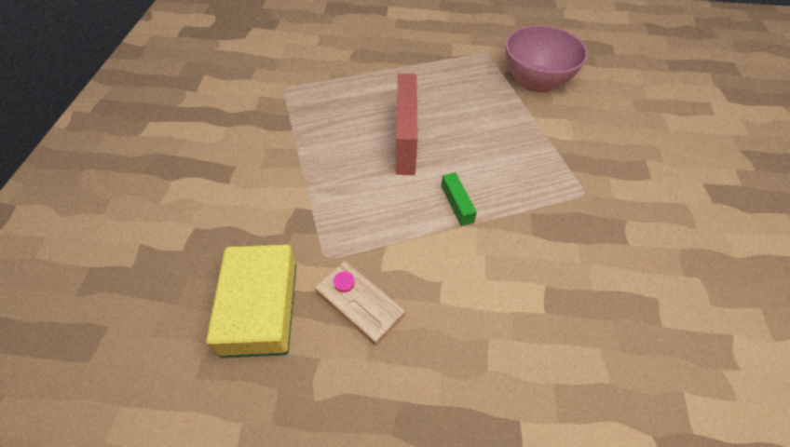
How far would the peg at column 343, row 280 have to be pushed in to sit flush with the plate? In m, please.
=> 0.007 m
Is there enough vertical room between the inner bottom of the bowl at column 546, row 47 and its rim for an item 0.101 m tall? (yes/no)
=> no
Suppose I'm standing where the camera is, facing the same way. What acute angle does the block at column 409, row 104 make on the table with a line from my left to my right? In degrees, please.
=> 89 deg
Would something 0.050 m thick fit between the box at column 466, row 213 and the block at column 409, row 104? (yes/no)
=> no
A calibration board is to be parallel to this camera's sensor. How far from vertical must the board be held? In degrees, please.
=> 54 deg
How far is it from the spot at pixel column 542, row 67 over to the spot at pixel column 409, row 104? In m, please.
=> 0.254 m
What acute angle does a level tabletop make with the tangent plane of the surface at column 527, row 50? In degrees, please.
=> 59 deg
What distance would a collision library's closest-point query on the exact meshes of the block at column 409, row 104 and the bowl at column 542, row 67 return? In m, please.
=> 0.135 m
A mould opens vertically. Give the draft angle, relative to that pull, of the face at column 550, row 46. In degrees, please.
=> 25 deg
